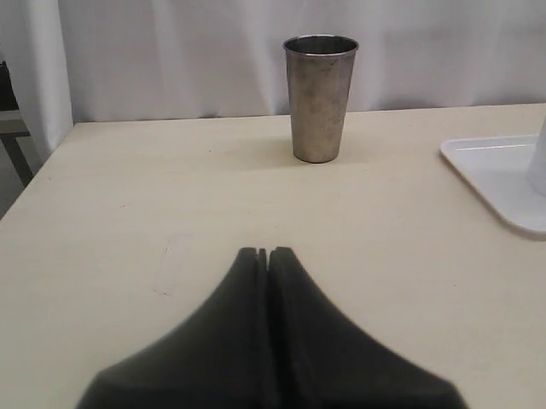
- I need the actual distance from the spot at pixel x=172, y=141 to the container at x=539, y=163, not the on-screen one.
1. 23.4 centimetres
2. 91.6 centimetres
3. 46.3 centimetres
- 3. 46.3 centimetres
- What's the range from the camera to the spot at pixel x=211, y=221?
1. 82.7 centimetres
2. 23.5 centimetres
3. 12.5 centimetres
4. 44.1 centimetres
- 4. 44.1 centimetres
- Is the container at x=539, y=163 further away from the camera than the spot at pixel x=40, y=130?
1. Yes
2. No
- 2. No
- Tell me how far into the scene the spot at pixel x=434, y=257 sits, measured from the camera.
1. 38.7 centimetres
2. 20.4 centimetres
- 1. 38.7 centimetres
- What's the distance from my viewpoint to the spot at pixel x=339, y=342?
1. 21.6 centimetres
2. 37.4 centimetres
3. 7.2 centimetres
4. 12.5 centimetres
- 3. 7.2 centimetres
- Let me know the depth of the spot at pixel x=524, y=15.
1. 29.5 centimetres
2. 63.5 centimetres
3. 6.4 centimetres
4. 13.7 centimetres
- 2. 63.5 centimetres
